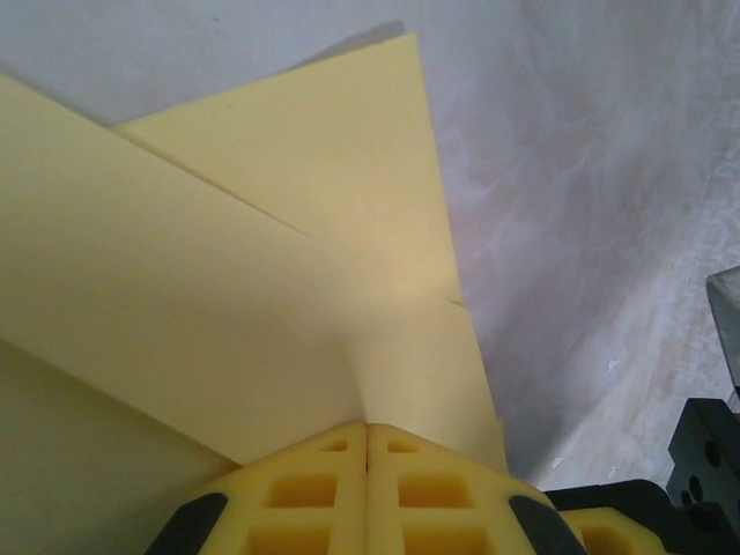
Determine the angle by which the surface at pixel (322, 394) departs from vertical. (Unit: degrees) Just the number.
89

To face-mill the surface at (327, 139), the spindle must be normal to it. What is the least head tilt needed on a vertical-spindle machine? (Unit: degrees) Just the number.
1

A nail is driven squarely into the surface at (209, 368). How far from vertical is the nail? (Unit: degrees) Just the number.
0

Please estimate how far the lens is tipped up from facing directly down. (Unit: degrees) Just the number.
45

